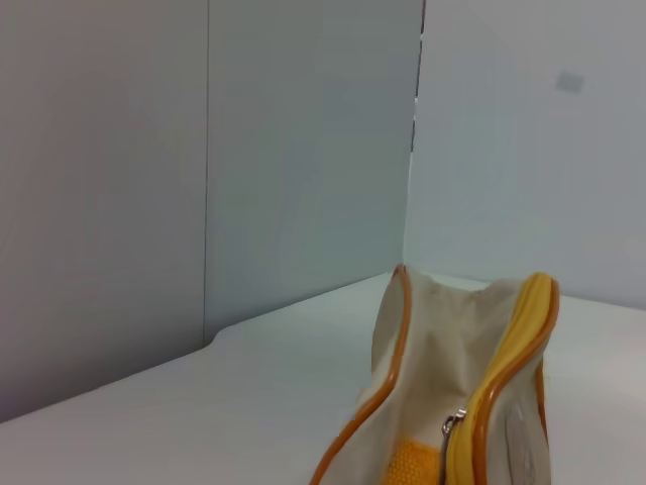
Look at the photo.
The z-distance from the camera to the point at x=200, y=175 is 56.2 centimetres.
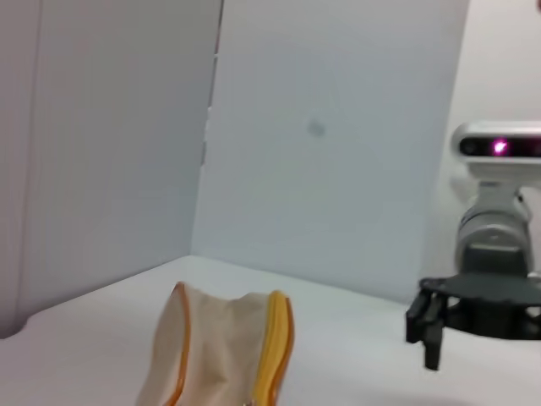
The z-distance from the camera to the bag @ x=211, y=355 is 31.4 centimetres.
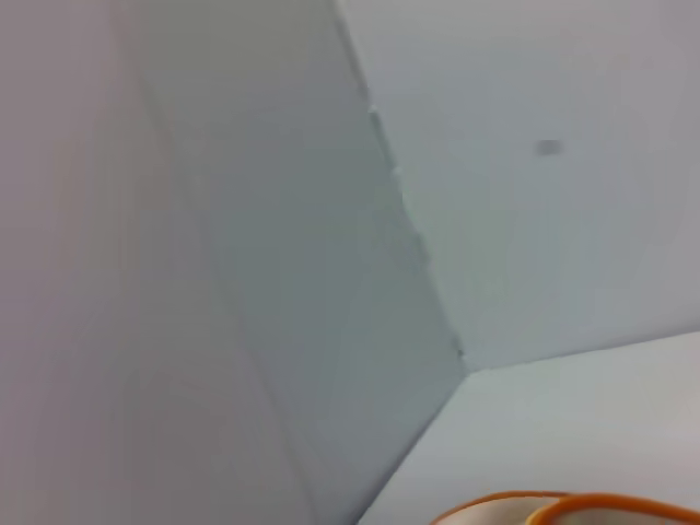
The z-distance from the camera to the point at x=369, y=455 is 69.9 centimetres.
